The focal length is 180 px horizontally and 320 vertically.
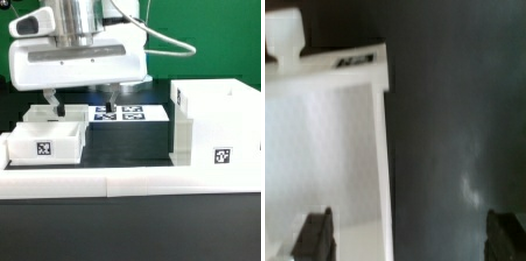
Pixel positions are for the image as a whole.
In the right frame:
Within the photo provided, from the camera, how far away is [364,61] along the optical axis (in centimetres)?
9.9

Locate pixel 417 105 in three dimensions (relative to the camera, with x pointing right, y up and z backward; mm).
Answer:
(15, 10, -140)

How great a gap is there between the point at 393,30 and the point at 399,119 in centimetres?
3.7

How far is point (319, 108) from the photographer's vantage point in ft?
0.440

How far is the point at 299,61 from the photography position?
0.126 meters

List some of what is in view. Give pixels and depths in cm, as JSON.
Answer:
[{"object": "small white plastic knobbed tray", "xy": [323, 140], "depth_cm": 13.9}]

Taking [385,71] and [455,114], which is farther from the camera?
[455,114]

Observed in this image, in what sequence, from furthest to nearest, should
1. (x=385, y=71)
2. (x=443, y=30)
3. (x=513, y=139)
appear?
(x=513, y=139) → (x=443, y=30) → (x=385, y=71)

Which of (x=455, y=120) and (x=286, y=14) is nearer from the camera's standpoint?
(x=286, y=14)

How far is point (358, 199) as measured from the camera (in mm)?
151

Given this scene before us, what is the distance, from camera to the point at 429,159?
0.492 ft

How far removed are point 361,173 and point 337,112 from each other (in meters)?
0.033

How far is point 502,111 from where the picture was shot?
14.7 cm

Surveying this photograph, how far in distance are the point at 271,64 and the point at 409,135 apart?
10.2 centimetres

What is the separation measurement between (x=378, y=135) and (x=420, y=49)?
0.057 metres

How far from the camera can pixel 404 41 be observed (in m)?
0.131

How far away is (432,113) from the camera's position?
14.3 cm

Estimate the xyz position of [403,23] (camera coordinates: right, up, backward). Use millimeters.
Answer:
(4, 41, -128)
